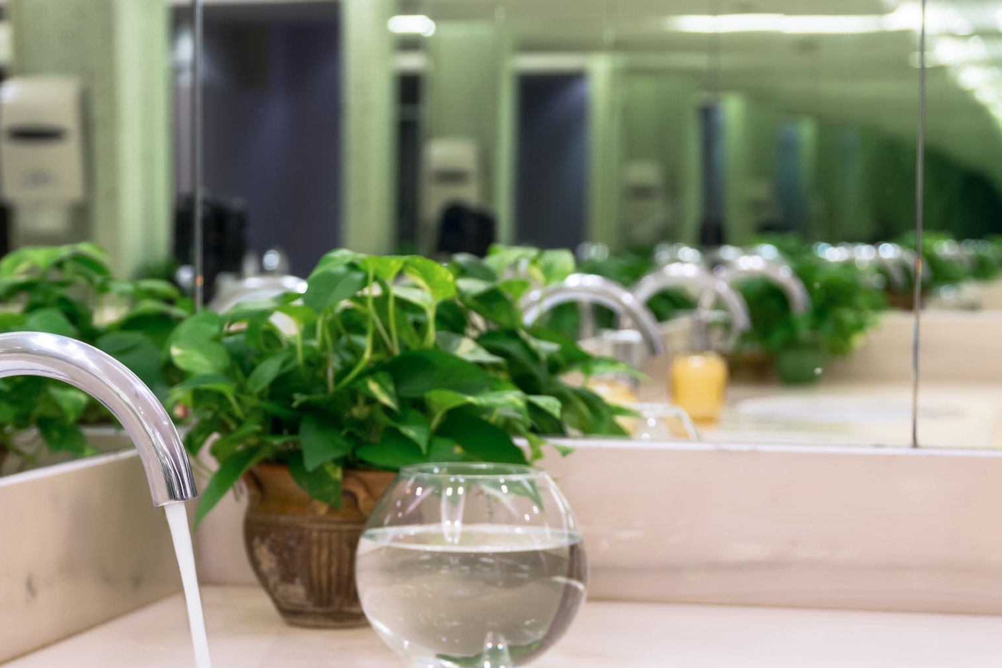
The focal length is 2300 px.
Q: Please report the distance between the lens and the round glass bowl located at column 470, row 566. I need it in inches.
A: 59.1 in
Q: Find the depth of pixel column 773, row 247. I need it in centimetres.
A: 191.5 cm
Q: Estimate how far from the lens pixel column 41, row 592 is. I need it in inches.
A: 64.0 in
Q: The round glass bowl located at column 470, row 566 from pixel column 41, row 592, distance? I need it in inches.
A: 12.7 in
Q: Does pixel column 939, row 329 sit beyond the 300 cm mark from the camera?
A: no
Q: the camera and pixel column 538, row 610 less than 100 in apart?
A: yes
